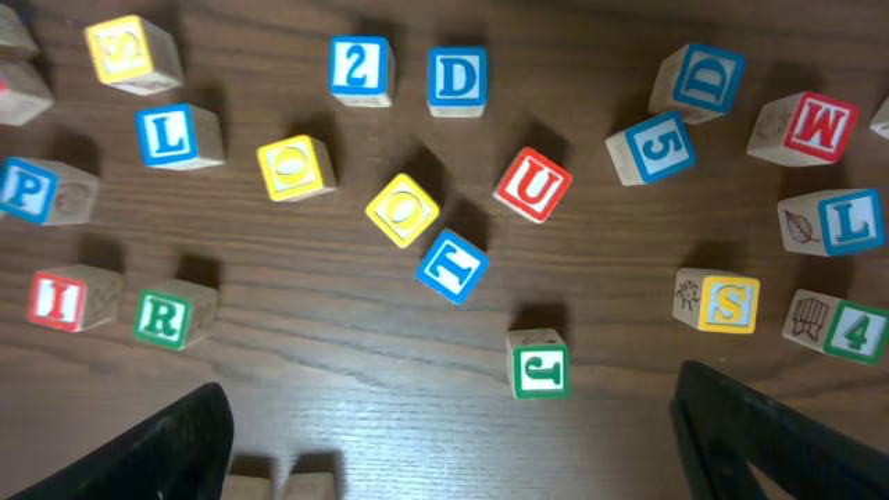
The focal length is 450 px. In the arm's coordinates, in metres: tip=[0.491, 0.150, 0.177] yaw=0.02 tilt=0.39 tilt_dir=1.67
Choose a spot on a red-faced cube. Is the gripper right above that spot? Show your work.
Red-faced cube: pixel (535, 181)
Spot straight below the gripper: (449, 302)
Error right in the image ≈ 0.044 m
Error up in the image ≈ 0.064 m
Image right, in the arm's axes = (cos(yaw), sin(yaw)) = (cos(0.02), sin(0.02)) = (1.000, 0.020)
Image up, in the arm's axes = (-sin(yaw), cos(yaw)) = (-0.020, 1.000)
Move = error right × image right + error up × image up = 0.044 × (1.000, 0.020) + 0.064 × (-0.020, 1.000) = (0.043, 0.065) m
Goal = tip + move = (0.491, 0.150) + (0.043, 0.065) = (0.534, 0.215) m
Distance to move = √(0.043² + 0.065²) = 0.078 m
Lined up (within 0.02 m)? 0.078 ≥ 0.02, so no
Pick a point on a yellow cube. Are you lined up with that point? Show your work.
Yellow cube: pixel (403, 209)
Spot straight below the gripper: (449, 302)
Error right in the image ≈ -0.025 m
Error up in the image ≈ 0.050 m
Image right, in the arm's axes = (cos(yaw), sin(yaw)) = (cos(0.02), sin(0.02)) = (1.000, 0.020)
Image up, in the arm's axes = (-sin(yaw), cos(yaw)) = (-0.020, 1.000)
Move = error right × image right + error up × image up = -0.025 × (1.000, 0.020) + 0.050 × (-0.020, 1.000) = (-0.026, 0.050) m
Goal = tip + move = (0.491, 0.150) + (-0.026, 0.050) = (0.465, 0.200) m
Distance to move = √((-0.026)² + 0.050²) = 0.056 m
Lined up (within 0.02 m)? 0.056 ≥ 0.02, so no
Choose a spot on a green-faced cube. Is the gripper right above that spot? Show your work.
Green-faced cube: pixel (177, 304)
Spot straight below the gripper: (449, 302)
Error right in the image ≈ -0.151 m
Error up in the image ≈ -0.003 m
Image right, in the arm's axes = (cos(yaw), sin(yaw)) = (cos(0.02), sin(0.02)) = (1.000, 0.020)
Image up, in the arm's axes = (-sin(yaw), cos(yaw)) = (-0.020, 1.000)
Move = error right × image right + error up × image up = -0.151 × (1.000, 0.020) + (-0.003) × (-0.020, 1.000) = (-0.151, -0.006) m
Goal = tip + move = (0.491, 0.150) + (-0.151, -0.006) = (0.340, 0.144) m
Distance to move = √((-0.151)² + (-0.006)²) = 0.151 m
Lined up (within 0.02 m)? 0.151 ≥ 0.02, so no
